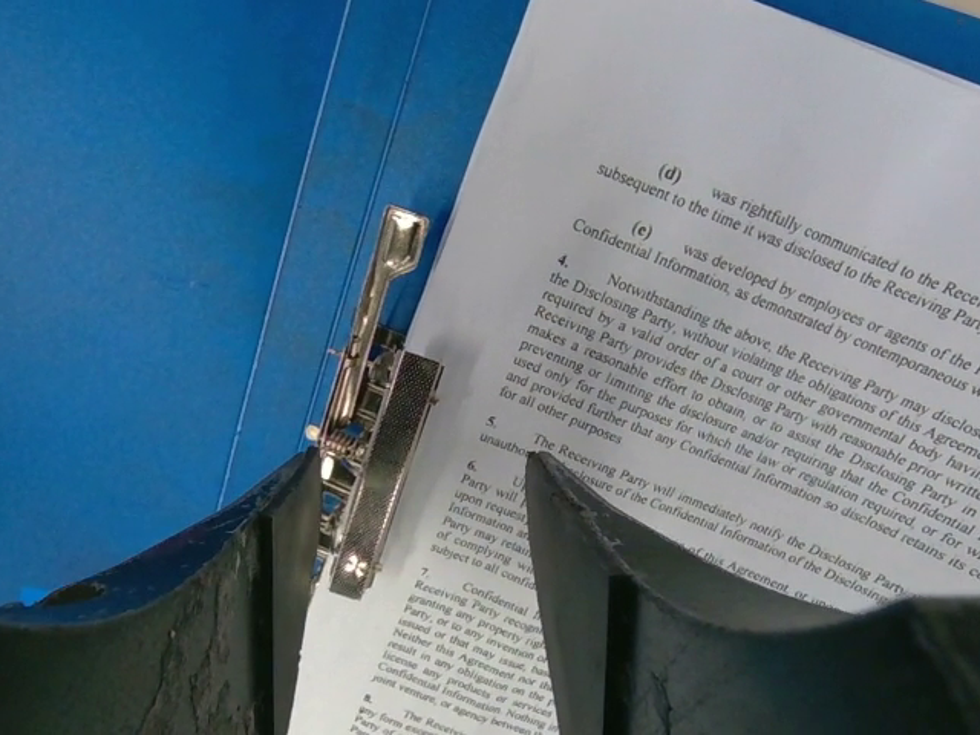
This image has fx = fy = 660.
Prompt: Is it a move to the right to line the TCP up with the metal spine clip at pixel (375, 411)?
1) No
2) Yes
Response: 1

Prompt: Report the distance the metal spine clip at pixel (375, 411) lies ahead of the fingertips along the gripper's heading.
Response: 2.0 centimeters

